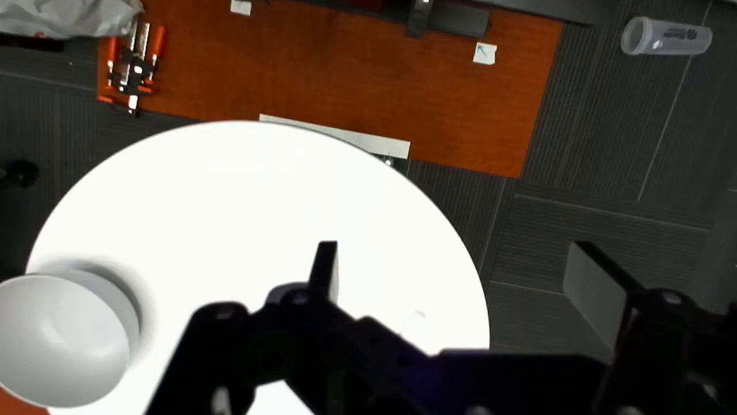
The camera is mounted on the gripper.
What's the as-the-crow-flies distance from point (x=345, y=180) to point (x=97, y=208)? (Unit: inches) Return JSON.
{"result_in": 11.6}
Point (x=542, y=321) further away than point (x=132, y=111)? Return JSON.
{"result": true}
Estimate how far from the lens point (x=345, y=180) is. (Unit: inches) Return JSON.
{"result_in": 19.5}
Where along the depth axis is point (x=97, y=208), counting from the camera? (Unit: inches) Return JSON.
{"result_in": 19.6}
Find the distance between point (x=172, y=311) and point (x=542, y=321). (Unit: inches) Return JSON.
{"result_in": 48.0}
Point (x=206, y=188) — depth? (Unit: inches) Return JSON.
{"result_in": 19.4}
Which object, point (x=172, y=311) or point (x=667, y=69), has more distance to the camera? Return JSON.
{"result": "point (x=667, y=69)"}
